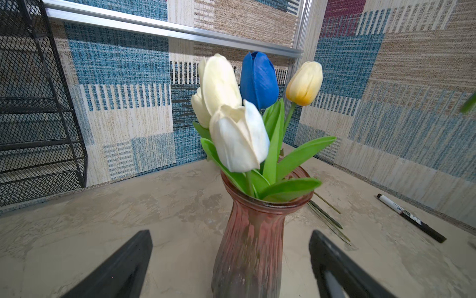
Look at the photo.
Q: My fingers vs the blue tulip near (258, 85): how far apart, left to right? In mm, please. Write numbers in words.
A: Right twenty-two millimetres
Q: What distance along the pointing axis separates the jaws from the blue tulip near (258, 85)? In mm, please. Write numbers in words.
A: Seventy-two millimetres
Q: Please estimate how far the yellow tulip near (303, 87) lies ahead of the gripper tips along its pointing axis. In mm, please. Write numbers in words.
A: One hundred twenty millimetres
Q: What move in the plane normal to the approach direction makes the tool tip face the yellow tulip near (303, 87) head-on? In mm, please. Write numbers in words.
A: Right seventy-seven millimetres / up fifty-nine millimetres
